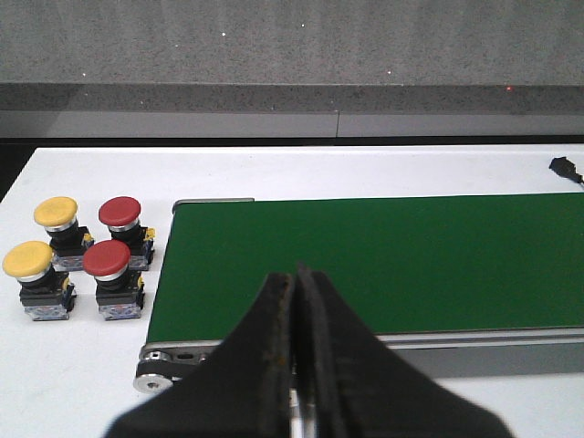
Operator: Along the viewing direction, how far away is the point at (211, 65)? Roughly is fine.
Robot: 597 mm.
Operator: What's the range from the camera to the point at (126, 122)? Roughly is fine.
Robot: 605 mm.
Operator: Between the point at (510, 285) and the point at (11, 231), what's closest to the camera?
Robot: The point at (510, 285).
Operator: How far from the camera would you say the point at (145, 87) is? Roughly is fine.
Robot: 562 mm.
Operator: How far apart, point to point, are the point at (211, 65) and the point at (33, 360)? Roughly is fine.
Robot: 397 mm.
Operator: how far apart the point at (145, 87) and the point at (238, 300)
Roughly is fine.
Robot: 334 mm.
